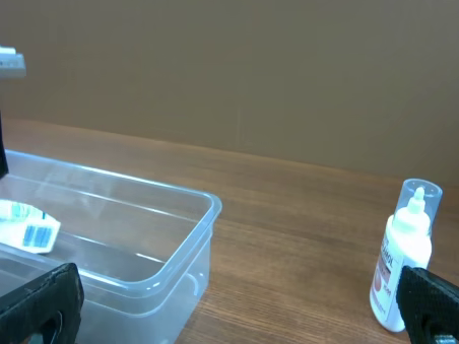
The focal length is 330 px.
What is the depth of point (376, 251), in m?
0.407
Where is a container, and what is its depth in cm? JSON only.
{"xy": [137, 221], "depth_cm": 35.5}
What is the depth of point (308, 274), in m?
0.364
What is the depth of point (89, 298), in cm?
21.3
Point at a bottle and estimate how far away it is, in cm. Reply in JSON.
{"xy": [406, 248], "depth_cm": 26.6}
